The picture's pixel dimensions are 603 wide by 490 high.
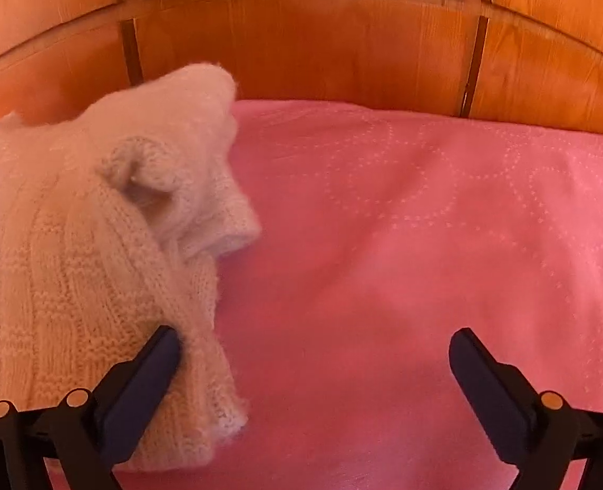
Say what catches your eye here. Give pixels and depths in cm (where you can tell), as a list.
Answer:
- glossy wooden headboard (314, 31): 28.7 cm
- garment (50, 258)

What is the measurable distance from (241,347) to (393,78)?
0.339 meters

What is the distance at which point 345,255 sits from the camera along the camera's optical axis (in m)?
0.160

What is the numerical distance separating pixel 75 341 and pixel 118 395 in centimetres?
3.6

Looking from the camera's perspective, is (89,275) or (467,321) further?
(467,321)

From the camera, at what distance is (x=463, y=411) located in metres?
0.104

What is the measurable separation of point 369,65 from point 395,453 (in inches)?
14.13

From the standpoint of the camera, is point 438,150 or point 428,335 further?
point 438,150

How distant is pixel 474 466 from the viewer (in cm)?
8.7

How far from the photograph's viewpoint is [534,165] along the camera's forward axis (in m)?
0.231

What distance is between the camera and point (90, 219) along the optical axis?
0.309 ft

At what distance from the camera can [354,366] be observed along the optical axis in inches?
4.77

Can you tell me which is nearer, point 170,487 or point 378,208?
point 170,487

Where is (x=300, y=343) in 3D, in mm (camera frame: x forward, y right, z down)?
(129, -1, 40)

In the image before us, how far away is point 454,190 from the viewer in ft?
0.651

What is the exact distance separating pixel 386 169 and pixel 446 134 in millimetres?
96

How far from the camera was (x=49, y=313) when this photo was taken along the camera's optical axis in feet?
0.282

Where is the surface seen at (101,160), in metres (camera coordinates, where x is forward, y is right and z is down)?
(0.099, -0.073, -0.030)
